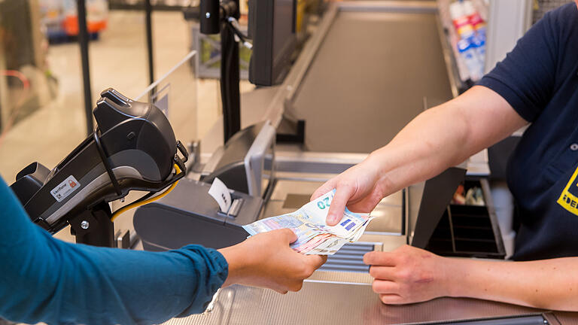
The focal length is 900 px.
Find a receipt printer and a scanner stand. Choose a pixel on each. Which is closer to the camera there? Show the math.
Receipt printer: at (195, 219), depth ≈ 130.7 cm
Scanner stand: at (94, 226), depth ≈ 113.5 cm
Comparison: 113.5 < 130.7
Closer: scanner stand
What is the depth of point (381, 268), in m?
1.253
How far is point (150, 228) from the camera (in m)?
1.319
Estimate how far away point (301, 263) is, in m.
1.133
